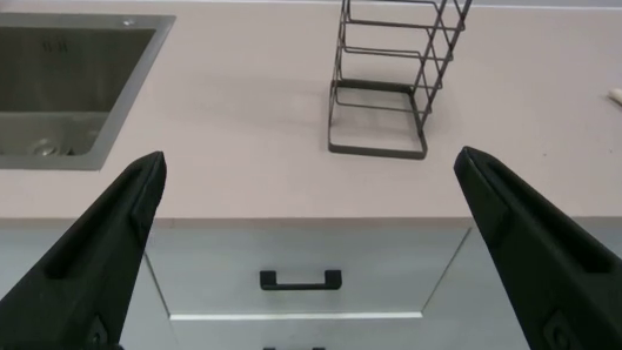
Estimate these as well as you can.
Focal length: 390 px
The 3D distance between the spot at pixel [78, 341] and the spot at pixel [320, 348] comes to 0.590 m.
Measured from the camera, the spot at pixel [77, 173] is 0.378 m away.
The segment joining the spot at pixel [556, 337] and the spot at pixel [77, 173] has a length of 0.418 m.
